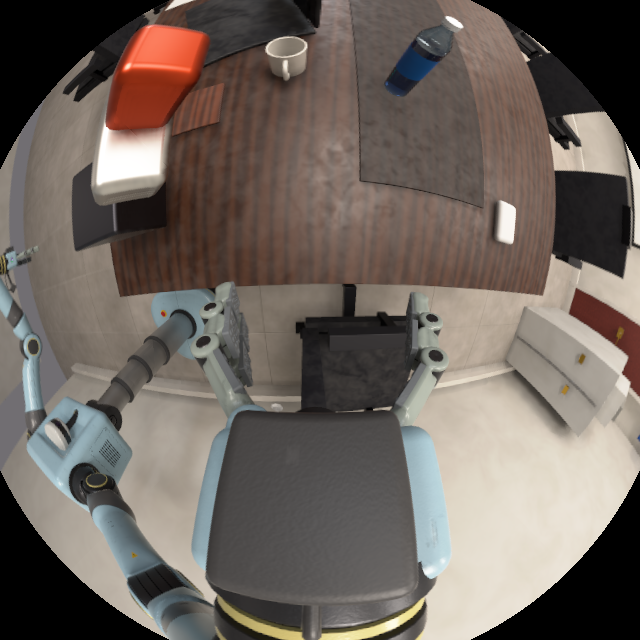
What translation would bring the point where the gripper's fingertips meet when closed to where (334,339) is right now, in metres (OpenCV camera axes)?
(0.045, 0.075, 0.549)

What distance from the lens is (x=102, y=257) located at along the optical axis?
1.05 m

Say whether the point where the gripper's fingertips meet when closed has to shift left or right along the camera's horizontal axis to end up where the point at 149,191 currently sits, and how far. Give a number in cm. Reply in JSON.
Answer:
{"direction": "left", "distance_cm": 12.8}

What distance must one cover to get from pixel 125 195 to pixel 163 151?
1.61 inches

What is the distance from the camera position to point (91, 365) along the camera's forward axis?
1.49 meters

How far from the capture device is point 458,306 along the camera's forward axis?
143.5cm

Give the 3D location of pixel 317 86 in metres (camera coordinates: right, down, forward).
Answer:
(-0.006, -0.560, 0.288)

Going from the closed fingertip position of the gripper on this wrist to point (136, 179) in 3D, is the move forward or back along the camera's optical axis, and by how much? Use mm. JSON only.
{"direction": "back", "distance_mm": 67}

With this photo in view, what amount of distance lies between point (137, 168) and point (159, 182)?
0.02 m

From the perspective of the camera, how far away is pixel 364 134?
35.0 centimetres

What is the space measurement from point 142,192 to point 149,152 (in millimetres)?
31

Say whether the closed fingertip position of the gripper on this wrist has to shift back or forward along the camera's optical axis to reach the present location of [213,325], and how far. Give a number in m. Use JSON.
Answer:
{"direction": "back", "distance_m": 0.047}

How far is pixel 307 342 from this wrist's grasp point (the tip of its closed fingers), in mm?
589

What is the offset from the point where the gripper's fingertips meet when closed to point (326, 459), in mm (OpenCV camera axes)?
(-2, 32, -117)

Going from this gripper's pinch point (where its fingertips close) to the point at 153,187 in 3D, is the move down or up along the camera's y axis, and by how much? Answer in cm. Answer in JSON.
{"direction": "up", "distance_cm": 8.2}

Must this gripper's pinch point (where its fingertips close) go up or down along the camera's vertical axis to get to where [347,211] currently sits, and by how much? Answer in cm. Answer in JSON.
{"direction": "up", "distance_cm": 23.6}

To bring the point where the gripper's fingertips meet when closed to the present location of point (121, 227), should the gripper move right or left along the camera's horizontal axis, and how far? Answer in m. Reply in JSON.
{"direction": "left", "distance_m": 0.320}

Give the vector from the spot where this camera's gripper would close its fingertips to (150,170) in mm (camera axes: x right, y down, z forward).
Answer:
(-114, -88, -62)

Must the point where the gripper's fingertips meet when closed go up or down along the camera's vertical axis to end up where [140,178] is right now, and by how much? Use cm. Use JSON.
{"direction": "up", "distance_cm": 8.1}

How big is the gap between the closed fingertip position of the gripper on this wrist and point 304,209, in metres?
0.37
